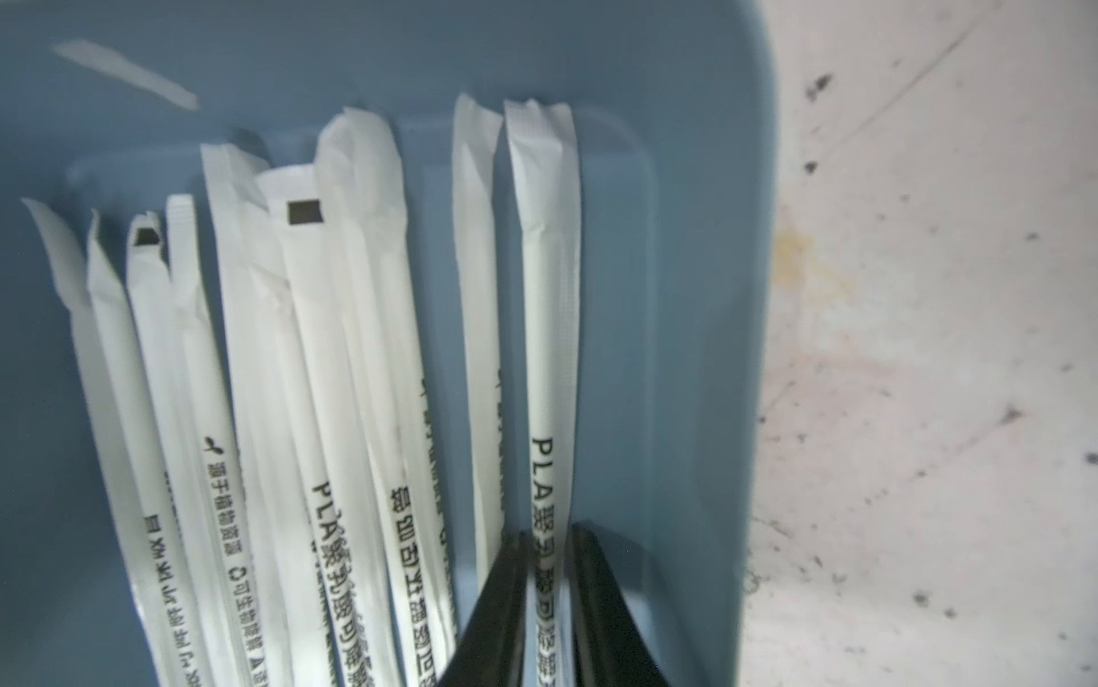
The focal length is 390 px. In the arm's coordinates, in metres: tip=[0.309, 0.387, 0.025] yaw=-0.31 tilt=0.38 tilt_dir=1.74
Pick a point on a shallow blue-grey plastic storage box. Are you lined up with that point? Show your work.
Shallow blue-grey plastic storage box: pixel (265, 46)
Spot straight below the gripper: (546, 556)
Error right in the picture ≈ -0.047 m
Error up in the picture ≈ 0.100 m
Picture right, in the arm's axes = (cos(yaw), sin(yaw)) = (cos(-0.31), sin(-0.31)) = (0.952, -0.305)
Picture up, in the arm's axes = (-sin(yaw), cos(yaw)) = (0.305, 0.952)
Move = error right × picture right + error up × picture up = -0.047 × (0.952, -0.305) + 0.100 × (0.305, 0.952) = (-0.014, 0.110) m
Goal = tip + move = (0.309, 0.387) + (-0.014, 0.110) = (0.295, 0.497) m
Length of the move = √((-0.014)² + 0.110²) = 0.111 m
Lined up (within 0.02 m)? 0.111 ≥ 0.02, so no
